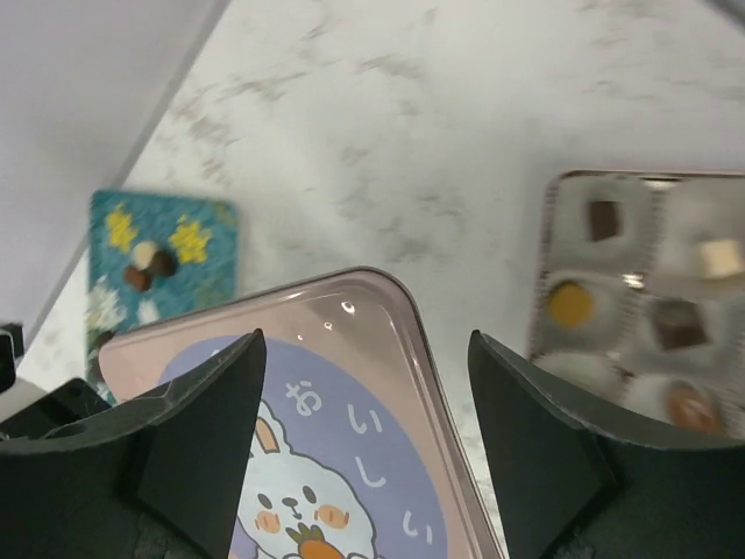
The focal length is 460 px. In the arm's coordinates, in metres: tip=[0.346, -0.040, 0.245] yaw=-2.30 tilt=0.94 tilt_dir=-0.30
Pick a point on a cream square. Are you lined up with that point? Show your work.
Cream square: at (719, 255)
Going straight down, the gripper lands at: (382, 338)
Gap right in the image ≈ 0.121 m
Gap up in the image ≈ 0.028 m
Image right, in the arm's axes = (cos(yaw), sin(yaw)) = (cos(-2.30), sin(-2.30)) = (-0.666, -0.746)
Image up, in the arm's axes = (-sin(yaw), cos(yaw)) = (0.746, -0.666)
Move = gap right · image right + gap up · image up = 0.121 · (-0.666, -0.746) + 0.028 · (0.746, -0.666) = (-0.060, -0.109) m
Target = tip + move = (0.346, -0.040) + (-0.060, -0.109) = (0.286, -0.149) m
Length of the move = √((-0.060)² + (-0.109)²) = 0.124 m
Lined up (within 0.02 m)? 0.124 ≥ 0.02, so no
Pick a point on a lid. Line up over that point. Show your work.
Lid: at (357, 466)
Going straight down, the gripper lands at: (382, 338)
Gap right in the image ≈ -0.020 m
Gap up in the image ≈ -0.057 m
Image right, in the arm's axes = (cos(yaw), sin(yaw)) = (cos(-2.30), sin(-2.30)) = (-0.666, -0.746)
Image up, in the arm's axes = (-sin(yaw), cos(yaw)) = (0.746, -0.666)
Move = gap right · image right + gap up · image up = -0.020 · (-0.666, -0.746) + (-0.057) · (0.746, -0.666) = (-0.029, 0.053) m
Target = tip + move = (0.346, -0.040) + (-0.029, 0.053) = (0.317, 0.013) m
Length of the move = √((-0.029)² + 0.053²) = 0.060 m
Already lined up (within 0.02 m)? 0.060 ≥ 0.02, so no
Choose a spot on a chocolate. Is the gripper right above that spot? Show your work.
Chocolate: at (603, 218)
Going straight down, the gripper lands at: (382, 338)
Gap right in the image ≈ 0.061 m
Gap up in the image ≈ 0.053 m
Image right, in the arm's axes = (cos(yaw), sin(yaw)) = (cos(-2.30), sin(-2.30)) = (-0.666, -0.746)
Image up, in the arm's axes = (-sin(yaw), cos(yaw)) = (0.746, -0.666)
Move = gap right · image right + gap up · image up = 0.061 · (-0.666, -0.746) + 0.053 · (0.746, -0.666) = (-0.001, -0.081) m
Target = tip + move = (0.346, -0.040) + (-0.001, -0.081) = (0.345, -0.121) m
Length of the move = √((-0.001)² + (-0.081)²) = 0.081 m
Lined up (within 0.02 m)? 0.081 ≥ 0.02, so no
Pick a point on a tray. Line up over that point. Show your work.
Tray: at (194, 227)
Going straight down, the gripper lands at: (382, 338)
Gap right in the image ≈ -0.350 m
Gap up in the image ≈ 0.067 m
Image right, in the arm's axes = (cos(yaw), sin(yaw)) = (cos(-2.30), sin(-2.30)) = (-0.666, -0.746)
Image up, in the arm's axes = (-sin(yaw), cos(yaw)) = (0.746, -0.666)
Move = gap right · image right + gap up · image up = -0.350 · (-0.666, -0.746) + 0.067 · (0.746, -0.666) = (0.283, 0.216) m
Target = tip + move = (0.346, -0.040) + (0.283, 0.216) = (0.629, 0.176) m
Length of the move = √(0.283² + 0.216²) = 0.356 m
Already lined up (within 0.02 m)? 0.356 ≥ 0.02, so no
